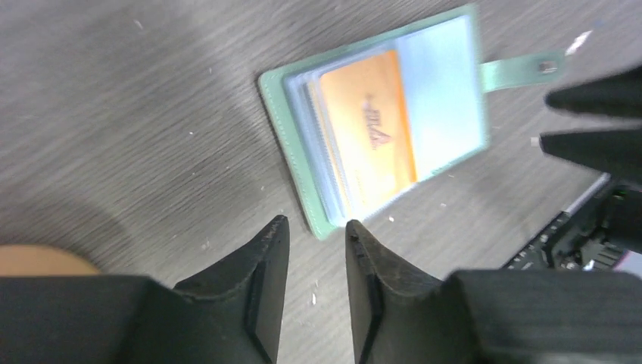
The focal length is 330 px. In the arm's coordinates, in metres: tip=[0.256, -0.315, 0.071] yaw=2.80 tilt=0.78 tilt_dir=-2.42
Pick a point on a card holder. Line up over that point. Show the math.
Card holder: pixel (375, 104)
Going straight down, the gripper lands at: (278, 197)
Offset right in the image: about 0.051 m
Offset up in the image: about 0.054 m
Image right, in the arm's axes = (cos(yaw), sin(yaw)) = (cos(2.80), sin(2.80)) = (-0.942, 0.335)
Image up, in the arm's axes = (-sin(yaw), cos(yaw)) = (-0.335, -0.942)
Move = offset right * image right + offset up * image up = 0.051 * (-0.942, 0.335) + 0.054 * (-0.335, -0.942) = (-0.066, -0.034) m
Target = tip + move = (0.256, -0.315) + (-0.066, -0.034) = (0.190, -0.349) m
Distance to move = sqrt((-0.066)^2 + (-0.034)^2) = 0.074 m
Lined up before the move (within 0.02 m)? 0.074 >= 0.02, so no
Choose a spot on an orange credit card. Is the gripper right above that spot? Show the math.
Orange credit card: pixel (362, 87)
Going straight down, the gripper lands at: (278, 197)
Offset right in the image: about 0.041 m
Offset up in the image: about 0.063 m
Image right, in the arm's axes = (cos(yaw), sin(yaw)) = (cos(2.80), sin(2.80)) = (-0.942, 0.335)
Image up, in the arm's axes = (-sin(yaw), cos(yaw)) = (-0.335, -0.942)
Move = offset right * image right + offset up * image up = 0.041 * (-0.942, 0.335) + 0.063 * (-0.335, -0.942) = (-0.060, -0.046) m
Target = tip + move = (0.256, -0.315) + (-0.060, -0.046) = (0.196, -0.361) m
Distance to move = sqrt((-0.060)^2 + (-0.046)^2) = 0.076 m
Lined up (within 0.02 m)? 0.076 >= 0.02, so no
